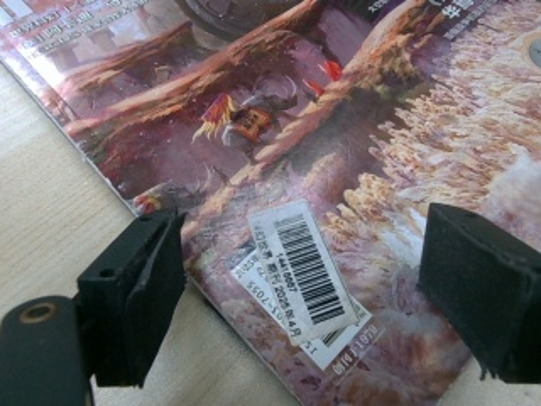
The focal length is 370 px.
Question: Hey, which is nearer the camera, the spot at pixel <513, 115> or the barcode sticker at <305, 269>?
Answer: barcode sticker at <305, 269>

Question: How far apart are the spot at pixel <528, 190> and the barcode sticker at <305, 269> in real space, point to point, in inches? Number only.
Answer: 3

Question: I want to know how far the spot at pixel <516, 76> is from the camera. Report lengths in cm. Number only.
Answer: 14

